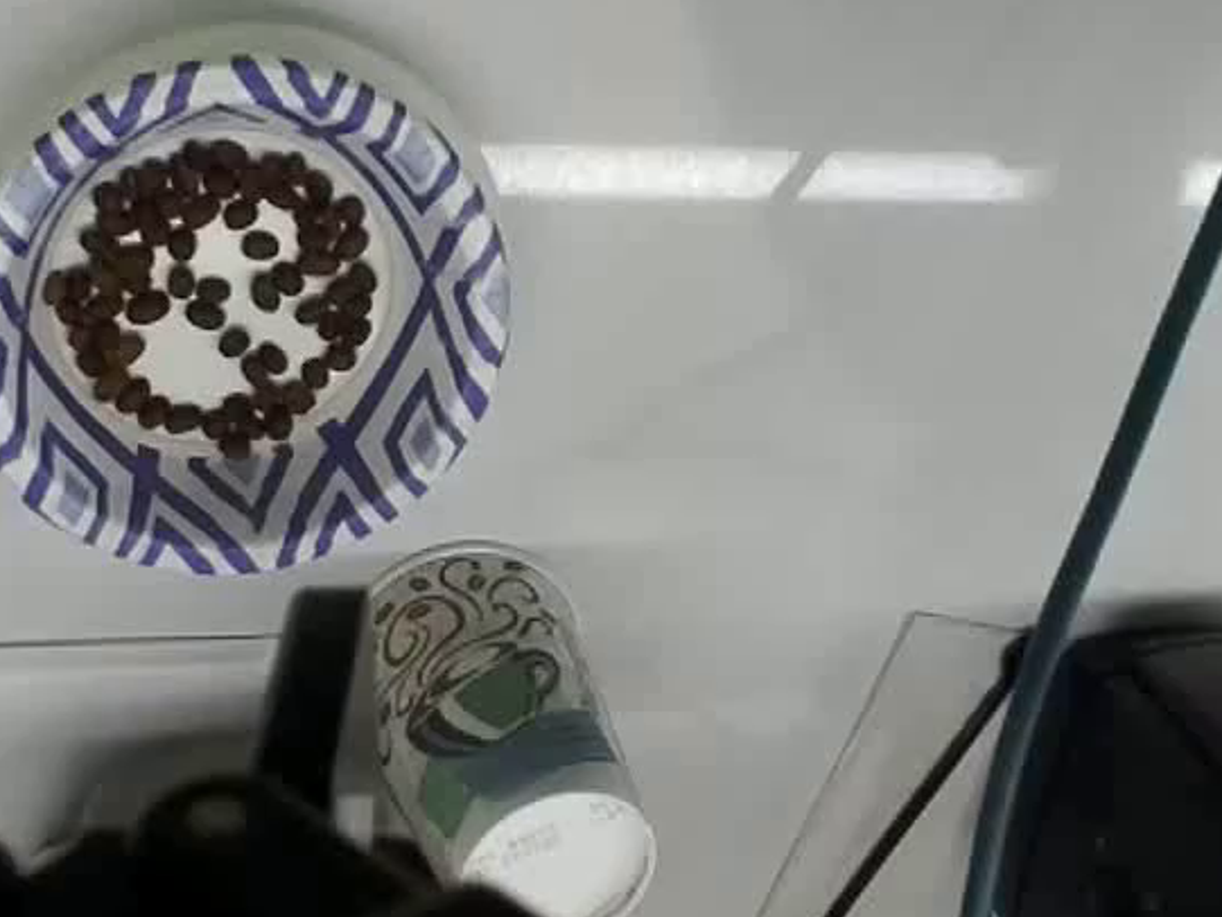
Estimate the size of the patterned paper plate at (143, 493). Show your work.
True size ≈ 15.2 cm
Opposite edges: (33, 510), (434, 109)
Size in the image = √((434 - 33)² + (510 - 109)²) = 567 px
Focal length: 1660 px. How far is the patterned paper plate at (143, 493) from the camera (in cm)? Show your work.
Distance = focal length × true size / size in the image = 1660 × 15.2 / 567 = 44.5 cm
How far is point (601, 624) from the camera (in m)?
0.573
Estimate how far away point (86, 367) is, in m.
0.470
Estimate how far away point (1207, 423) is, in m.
0.607
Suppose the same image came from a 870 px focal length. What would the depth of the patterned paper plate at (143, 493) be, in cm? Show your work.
Distance = focal length × true size / size in the image = 870 × 15.2 / 567 = 23.3 cm
